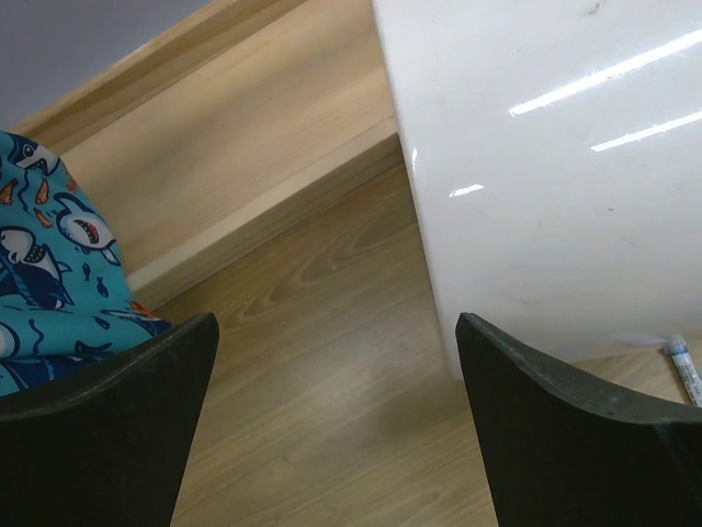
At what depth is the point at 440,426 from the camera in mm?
350

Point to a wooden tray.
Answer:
(241, 209)

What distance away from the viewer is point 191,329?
128mm

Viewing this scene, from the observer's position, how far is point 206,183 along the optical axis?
43.7 cm

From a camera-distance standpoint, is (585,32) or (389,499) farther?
(389,499)

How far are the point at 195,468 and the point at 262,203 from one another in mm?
241

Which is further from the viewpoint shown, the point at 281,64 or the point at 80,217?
the point at 281,64

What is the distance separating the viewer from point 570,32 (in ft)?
0.444

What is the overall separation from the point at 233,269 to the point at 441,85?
31.0 centimetres

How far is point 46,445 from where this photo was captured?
0.225 feet

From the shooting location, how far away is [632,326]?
6.14 inches

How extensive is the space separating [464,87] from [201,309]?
0.339 metres

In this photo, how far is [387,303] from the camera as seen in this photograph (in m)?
0.380

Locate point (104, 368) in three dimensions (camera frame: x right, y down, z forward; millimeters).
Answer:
(-56, 22, 96)

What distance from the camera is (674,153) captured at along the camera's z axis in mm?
132

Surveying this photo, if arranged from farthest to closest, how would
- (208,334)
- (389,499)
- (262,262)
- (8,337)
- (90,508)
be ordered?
(262,262)
(389,499)
(8,337)
(208,334)
(90,508)

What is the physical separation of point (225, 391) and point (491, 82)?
1.125ft

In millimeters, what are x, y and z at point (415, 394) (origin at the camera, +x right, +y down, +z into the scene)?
(51, 105, 359)
